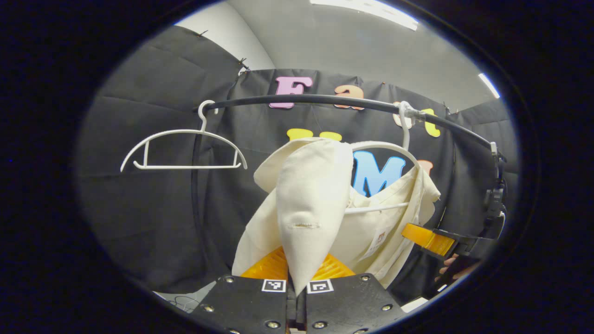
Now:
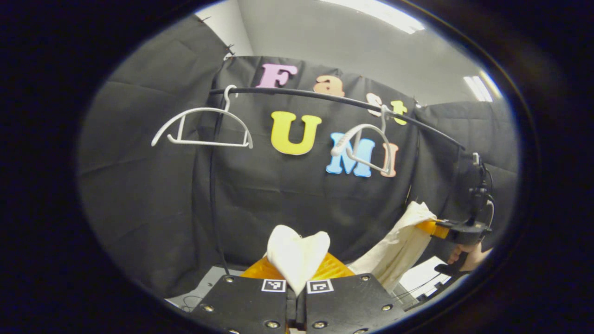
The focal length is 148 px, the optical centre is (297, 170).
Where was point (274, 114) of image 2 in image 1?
[289, 132]
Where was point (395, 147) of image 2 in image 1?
[428, 164]
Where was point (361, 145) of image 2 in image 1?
[389, 166]
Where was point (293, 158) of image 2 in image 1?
hidden
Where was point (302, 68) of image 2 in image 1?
[318, 79]
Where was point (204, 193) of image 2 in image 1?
[214, 212]
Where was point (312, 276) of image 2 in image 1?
on the gripper
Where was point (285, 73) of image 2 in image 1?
[299, 85]
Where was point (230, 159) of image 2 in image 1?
[241, 180]
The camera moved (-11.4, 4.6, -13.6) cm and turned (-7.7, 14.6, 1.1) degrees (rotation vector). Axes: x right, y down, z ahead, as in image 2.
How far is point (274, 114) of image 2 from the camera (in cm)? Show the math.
Match in image 1: (289, 132)
Lens distortion: too large to triangulate
Depth by eye ~ 89.6 cm
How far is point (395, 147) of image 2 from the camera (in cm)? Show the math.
Match in image 1: (428, 164)
Lens distortion: too large to triangulate
Depth by eye ~ 103.0 cm
